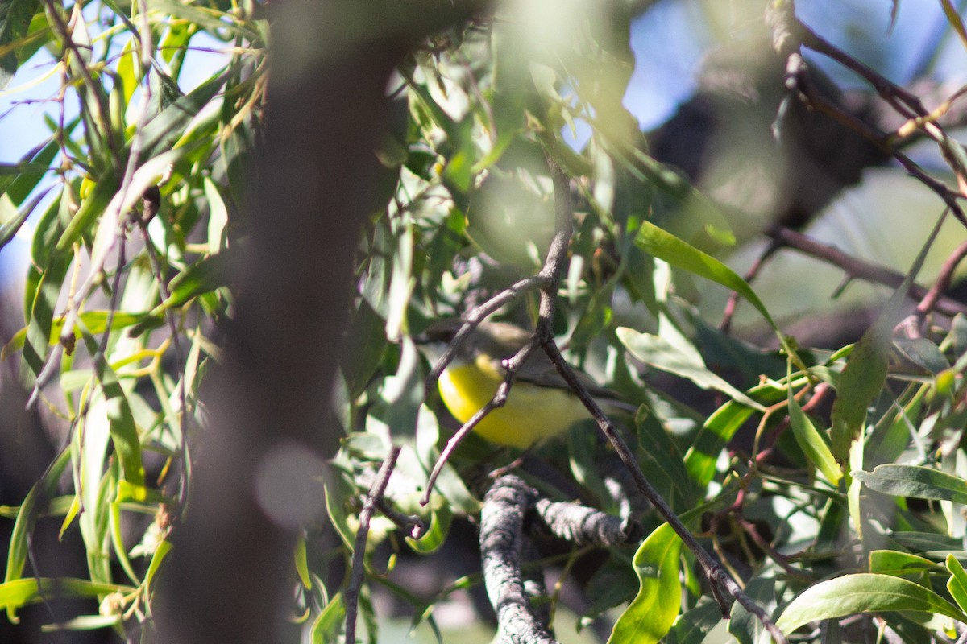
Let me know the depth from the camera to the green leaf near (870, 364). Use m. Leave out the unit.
0.482
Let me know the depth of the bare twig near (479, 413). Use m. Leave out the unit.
0.429
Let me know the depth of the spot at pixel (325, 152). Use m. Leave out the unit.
0.349
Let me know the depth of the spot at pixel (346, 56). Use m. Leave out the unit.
0.351
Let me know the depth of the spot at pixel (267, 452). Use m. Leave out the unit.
0.343
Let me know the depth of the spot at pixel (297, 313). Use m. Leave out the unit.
0.344
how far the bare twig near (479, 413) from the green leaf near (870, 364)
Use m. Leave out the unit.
0.173
